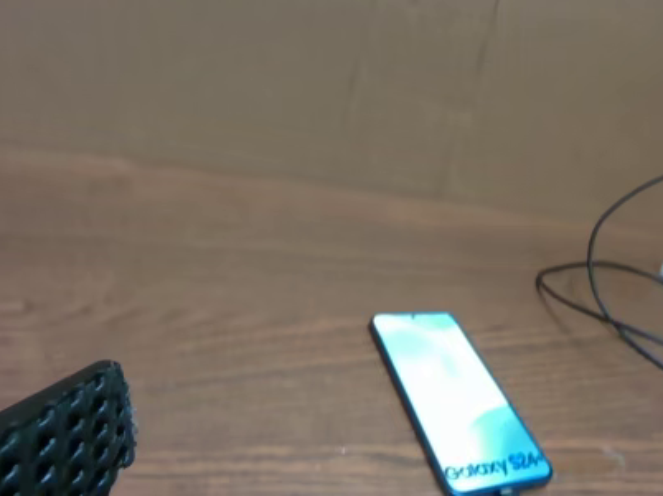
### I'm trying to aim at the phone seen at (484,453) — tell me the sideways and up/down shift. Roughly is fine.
59 mm to the right, then 212 mm down

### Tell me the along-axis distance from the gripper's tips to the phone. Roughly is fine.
155 mm

